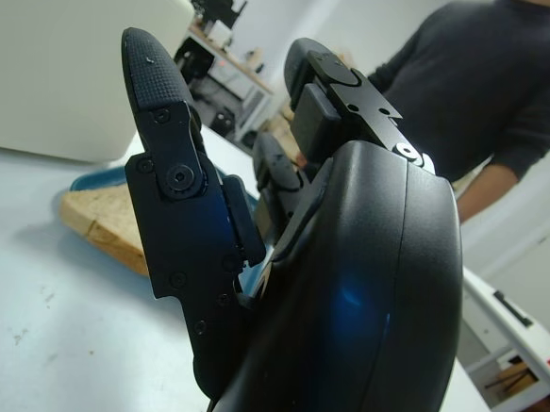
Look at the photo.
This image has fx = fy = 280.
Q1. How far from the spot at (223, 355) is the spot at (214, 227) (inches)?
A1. around 1.3 in

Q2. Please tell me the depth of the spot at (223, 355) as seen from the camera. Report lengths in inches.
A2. around 2.8 in

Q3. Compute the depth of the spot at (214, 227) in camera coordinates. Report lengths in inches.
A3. around 2.9 in

